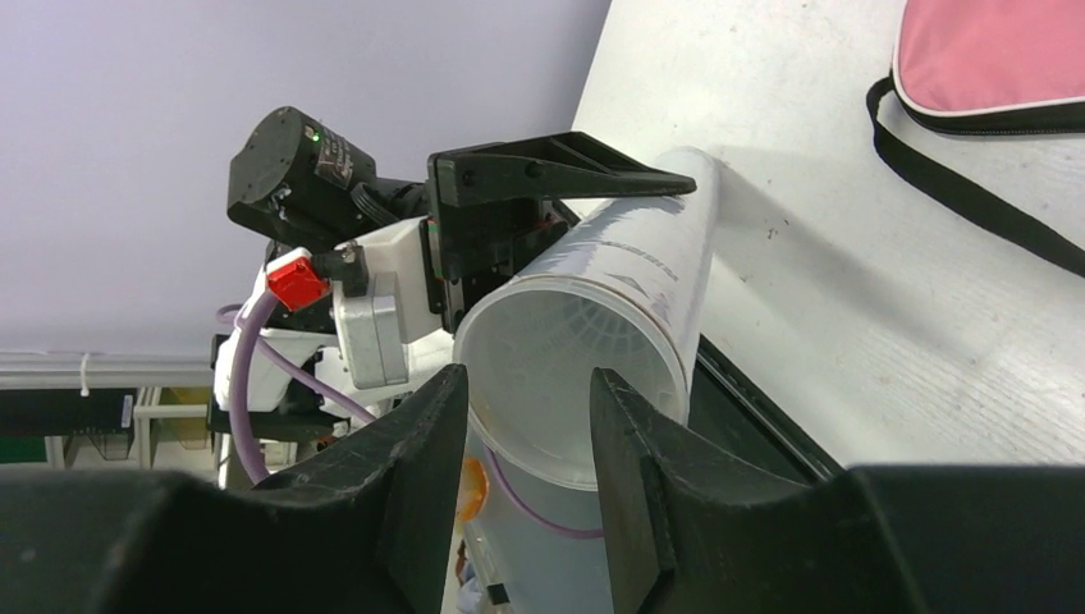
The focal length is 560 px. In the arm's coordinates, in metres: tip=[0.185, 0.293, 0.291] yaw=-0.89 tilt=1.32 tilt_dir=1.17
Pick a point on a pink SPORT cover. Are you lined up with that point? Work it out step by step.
Pink SPORT cover: at (984, 58)
Where the gripper would land if lowered straight down: (1021, 382)
Gap right in the picture ≈ 0.010 m (measured in the arm's xy plane; from this camera angle, the point appears left of the landing spot)
Gap up in the picture ≈ 0.175 m
Picture right, in the arm's axes = (cos(yaw), sin(yaw)) = (cos(-0.89), sin(-0.89)) = (0.629, -0.777)
Picture up, in the arm's axes = (-sin(yaw), cos(yaw)) = (0.777, 0.629)
Move = gap right * picture right + gap up * picture up = 0.010 * (0.629, -0.777) + 0.175 * (0.777, 0.629) = (0.142, 0.102) m
New position = tip + move = (0.185, 0.293) + (0.142, 0.102) = (0.327, 0.395) m
Distance to move = sqrt(0.142^2 + 0.102^2) = 0.175 m
Lined up (within 0.02 m)? 0.175 >= 0.02, so no
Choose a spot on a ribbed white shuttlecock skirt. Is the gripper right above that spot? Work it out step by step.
Ribbed white shuttlecock skirt: at (603, 325)
Where the gripper would land if lowered straight down: (1021, 382)
Gap right in the picture ≈ -0.038 m
Gap up in the picture ≈ 0.020 m
Picture right, in the arm's axes = (cos(yaw), sin(yaw)) = (cos(-0.89), sin(-0.89)) = (0.629, -0.777)
Picture up, in the arm's axes = (-sin(yaw), cos(yaw)) = (0.777, 0.629)
Move = gap right * picture right + gap up * picture up = -0.038 * (0.629, -0.777) + 0.020 * (0.777, 0.629) = (-0.008, 0.042) m
New position = tip + move = (0.185, 0.293) + (-0.008, 0.042) = (0.177, 0.335) m
Distance to move = sqrt((-0.008)^2 + 0.042^2) = 0.043 m
Lined up (within 0.02 m)? 0.043 >= 0.02, so no
